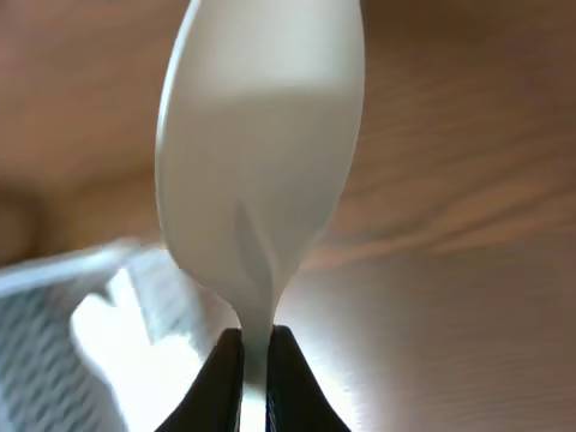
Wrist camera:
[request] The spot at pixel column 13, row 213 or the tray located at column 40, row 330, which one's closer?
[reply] the tray located at column 40, row 330
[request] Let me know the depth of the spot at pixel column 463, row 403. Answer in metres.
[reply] 0.288 metres
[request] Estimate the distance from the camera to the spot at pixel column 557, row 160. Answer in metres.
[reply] 0.267 metres
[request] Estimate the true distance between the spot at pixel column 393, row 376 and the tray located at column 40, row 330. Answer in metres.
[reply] 0.258 metres
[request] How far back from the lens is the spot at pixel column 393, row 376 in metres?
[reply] 0.290 metres
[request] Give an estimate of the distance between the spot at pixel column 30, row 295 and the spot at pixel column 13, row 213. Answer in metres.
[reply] 0.087 metres
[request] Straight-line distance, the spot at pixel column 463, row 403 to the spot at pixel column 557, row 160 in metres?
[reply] 0.178 metres
